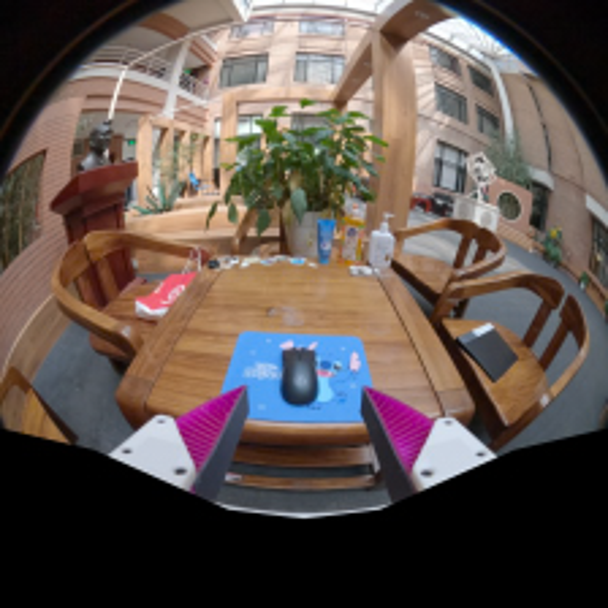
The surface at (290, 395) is 20 millimetres above the table.
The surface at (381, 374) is 0 millimetres above the table.
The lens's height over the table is 327 millimetres.
